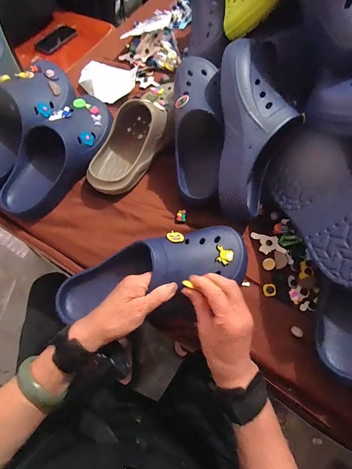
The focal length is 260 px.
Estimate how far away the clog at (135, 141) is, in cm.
49.5
